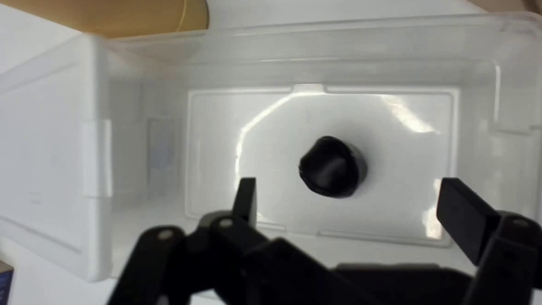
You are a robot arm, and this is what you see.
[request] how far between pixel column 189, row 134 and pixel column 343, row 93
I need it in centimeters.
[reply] I get 18cm.
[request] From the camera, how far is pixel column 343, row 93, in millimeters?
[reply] Around 329mm.
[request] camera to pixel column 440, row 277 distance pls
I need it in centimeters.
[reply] That's 9cm.
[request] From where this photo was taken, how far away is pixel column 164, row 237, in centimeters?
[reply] 11cm, roughly.
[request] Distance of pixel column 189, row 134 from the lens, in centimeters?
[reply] That's 39cm.
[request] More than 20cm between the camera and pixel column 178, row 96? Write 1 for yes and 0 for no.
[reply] 1
